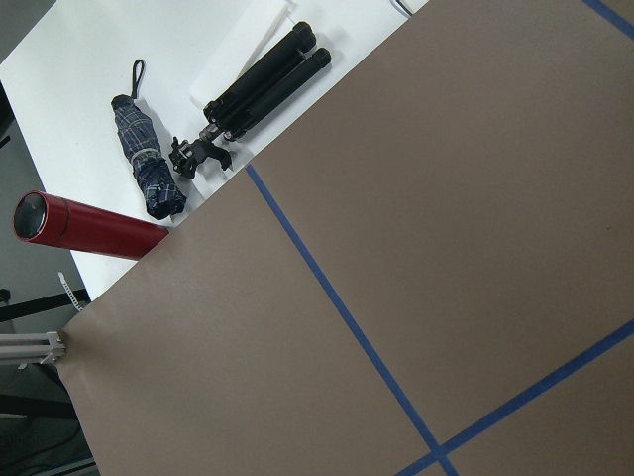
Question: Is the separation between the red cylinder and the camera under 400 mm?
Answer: nope

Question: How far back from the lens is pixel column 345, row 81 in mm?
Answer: approximately 566 mm

